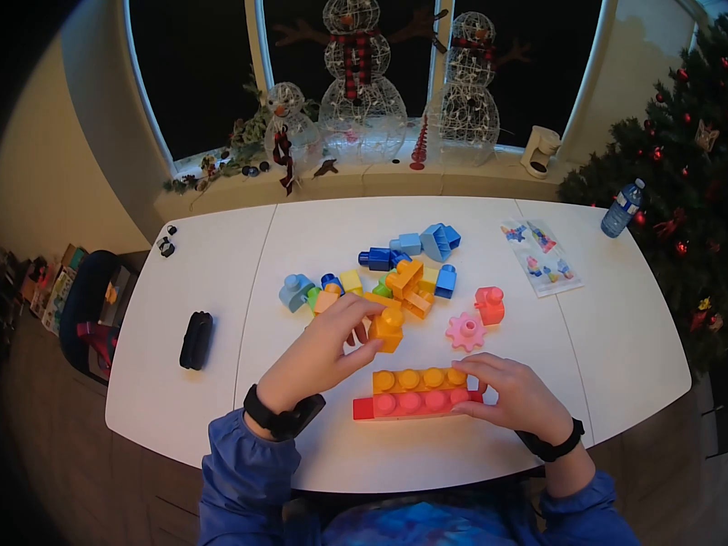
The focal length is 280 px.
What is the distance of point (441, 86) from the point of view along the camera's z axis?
3.563 feet

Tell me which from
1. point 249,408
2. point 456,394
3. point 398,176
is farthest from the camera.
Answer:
point 398,176

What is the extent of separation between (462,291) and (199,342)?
0.495 metres

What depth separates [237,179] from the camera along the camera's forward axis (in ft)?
4.308

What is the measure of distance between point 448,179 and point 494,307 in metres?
1.023

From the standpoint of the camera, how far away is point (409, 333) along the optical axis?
17.62 inches

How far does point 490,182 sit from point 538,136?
379 mm

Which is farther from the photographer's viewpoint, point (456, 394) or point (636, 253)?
point (636, 253)

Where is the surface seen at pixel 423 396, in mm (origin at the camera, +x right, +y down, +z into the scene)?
(70, 153, 317)

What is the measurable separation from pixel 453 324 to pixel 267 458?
34.4cm

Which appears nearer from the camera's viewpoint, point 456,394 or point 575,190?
point 456,394

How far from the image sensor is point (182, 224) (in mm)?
641

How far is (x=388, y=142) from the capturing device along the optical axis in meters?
1.232

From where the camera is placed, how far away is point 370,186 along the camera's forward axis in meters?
1.315

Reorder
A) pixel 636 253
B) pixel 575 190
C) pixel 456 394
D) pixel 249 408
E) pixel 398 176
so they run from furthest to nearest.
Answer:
pixel 398 176, pixel 575 190, pixel 636 253, pixel 456 394, pixel 249 408

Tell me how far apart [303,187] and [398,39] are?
0.832 metres

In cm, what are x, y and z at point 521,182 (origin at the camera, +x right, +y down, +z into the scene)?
(79.2, -47.6, 122.0)

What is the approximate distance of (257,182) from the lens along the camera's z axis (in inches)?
51.02

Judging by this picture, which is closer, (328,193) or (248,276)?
(248,276)

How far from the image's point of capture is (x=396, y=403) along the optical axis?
1.043 ft

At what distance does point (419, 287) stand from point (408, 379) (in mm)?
180

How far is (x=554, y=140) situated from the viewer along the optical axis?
109.3cm

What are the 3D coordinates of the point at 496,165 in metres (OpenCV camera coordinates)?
(0.667, -0.565, 1.258)
